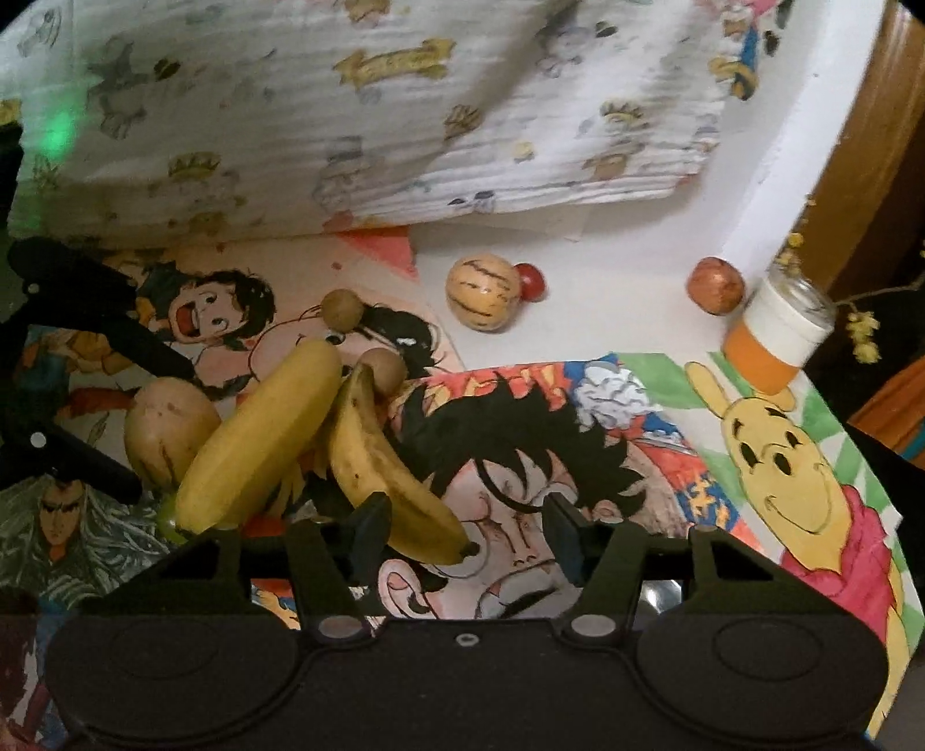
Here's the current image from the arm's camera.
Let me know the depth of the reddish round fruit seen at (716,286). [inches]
15.8 inches.

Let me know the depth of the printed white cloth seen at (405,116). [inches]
9.3 inches.

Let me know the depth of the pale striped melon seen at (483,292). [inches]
10.8 inches.

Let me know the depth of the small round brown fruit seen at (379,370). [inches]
9.2 inches.

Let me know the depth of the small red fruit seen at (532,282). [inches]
13.2 inches.

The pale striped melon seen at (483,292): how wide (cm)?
5.1 centimetres.

